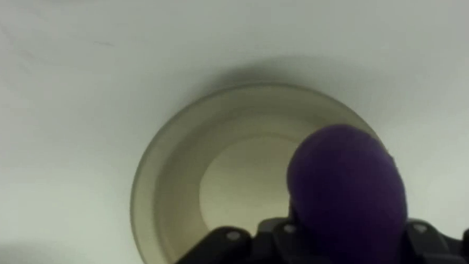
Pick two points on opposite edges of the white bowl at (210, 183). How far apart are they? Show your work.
Physical size ≈ 13.9 cm
Edges: (131, 222), (338, 101)
Size in the image = √((338 − 131)² + (222 − 101)²) = 240 px
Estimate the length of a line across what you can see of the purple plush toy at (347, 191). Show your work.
Physical size ≈ 5.6 cm
Edges: (308, 137), (398, 262)
Size in the image = √((398 − 308)² + (262 − 137)²) = 154 px
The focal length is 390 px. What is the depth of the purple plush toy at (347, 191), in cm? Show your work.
Depth = focal length × physical size / size in the image = 390 × 5.6 / 154 = 14.2 cm
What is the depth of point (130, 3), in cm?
22.8
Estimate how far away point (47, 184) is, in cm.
26.2
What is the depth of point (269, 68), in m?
0.237
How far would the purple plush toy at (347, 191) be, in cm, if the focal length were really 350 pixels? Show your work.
Depth = focal length × physical size / size in the image = 350 × 5.6 / 154 = 12.7 cm
